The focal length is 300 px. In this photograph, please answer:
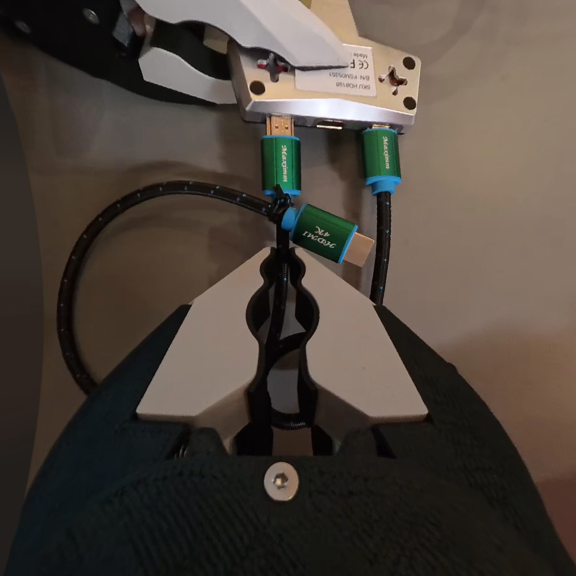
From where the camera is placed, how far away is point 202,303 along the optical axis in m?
0.097

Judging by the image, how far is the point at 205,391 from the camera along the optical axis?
7.0 centimetres

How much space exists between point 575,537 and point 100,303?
10.49 inches

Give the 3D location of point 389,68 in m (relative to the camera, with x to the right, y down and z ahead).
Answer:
(0.050, -0.109, 0.143)

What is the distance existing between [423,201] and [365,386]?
0.128 metres

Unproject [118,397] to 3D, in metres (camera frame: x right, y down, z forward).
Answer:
(-0.039, 0.025, 0.069)

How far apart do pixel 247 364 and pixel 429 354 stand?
0.155 feet

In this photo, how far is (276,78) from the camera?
134 mm

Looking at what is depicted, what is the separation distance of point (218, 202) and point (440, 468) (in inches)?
6.20

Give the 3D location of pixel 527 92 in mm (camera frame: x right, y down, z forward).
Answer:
(132, -108, 161)

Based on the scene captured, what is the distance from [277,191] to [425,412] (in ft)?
0.348

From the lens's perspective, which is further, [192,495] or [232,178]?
[232,178]

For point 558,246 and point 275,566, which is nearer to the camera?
point 275,566

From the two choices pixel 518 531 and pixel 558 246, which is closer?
pixel 518 531

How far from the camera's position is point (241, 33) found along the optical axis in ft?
0.397

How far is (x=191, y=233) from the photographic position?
17.2 centimetres

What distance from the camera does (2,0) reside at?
0.122 metres

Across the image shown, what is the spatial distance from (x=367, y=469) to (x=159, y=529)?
3.4cm

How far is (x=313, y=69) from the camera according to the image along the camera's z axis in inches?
5.30

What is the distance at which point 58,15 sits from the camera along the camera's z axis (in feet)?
0.410

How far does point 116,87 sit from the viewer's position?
181 mm
